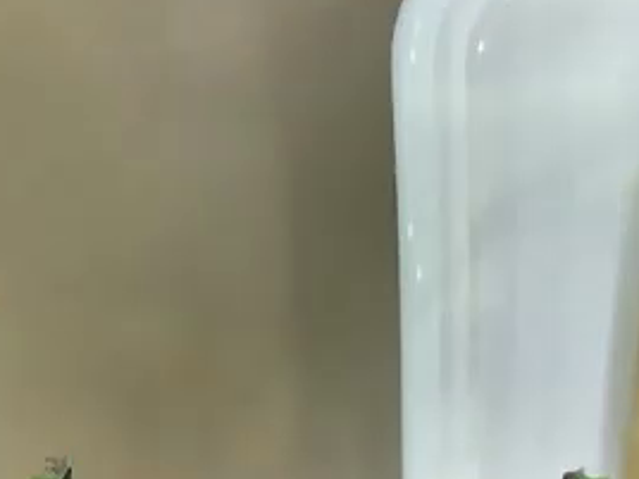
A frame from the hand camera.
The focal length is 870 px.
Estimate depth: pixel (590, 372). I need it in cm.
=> 25.8 centimeters.
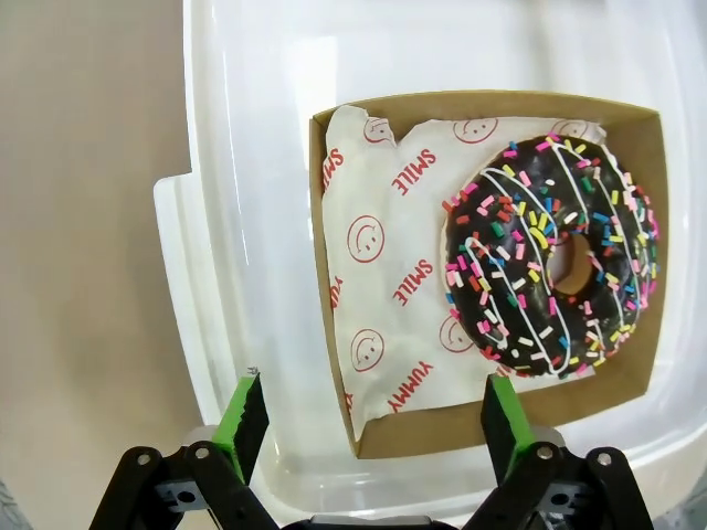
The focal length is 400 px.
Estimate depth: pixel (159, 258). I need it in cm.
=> 16.5 centimeters.
